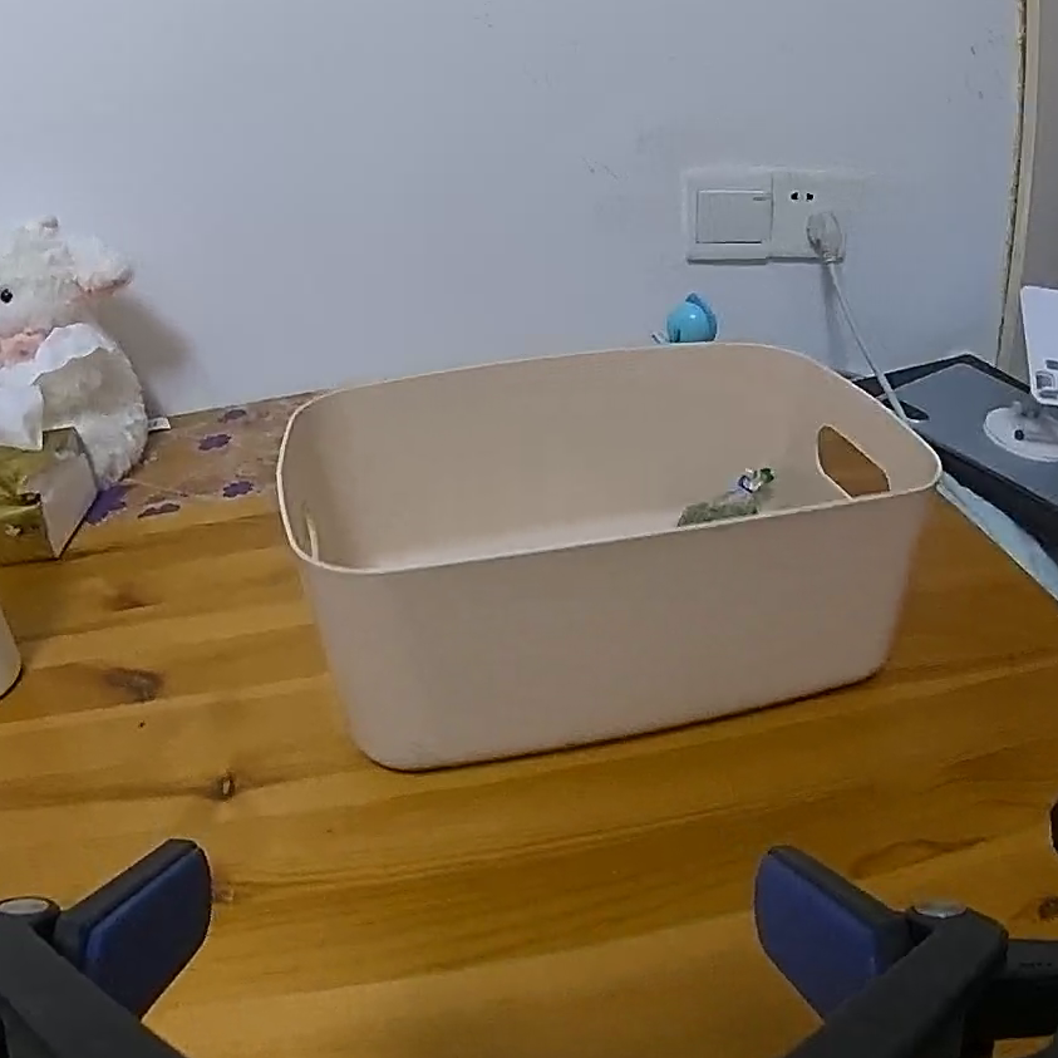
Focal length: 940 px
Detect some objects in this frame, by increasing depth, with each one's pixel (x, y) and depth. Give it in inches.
beige plastic bin: [417, 539], 21.8 in
blue round toy: [693, 320], 30.3 in
white wall socket: [796, 195], 31.0 in

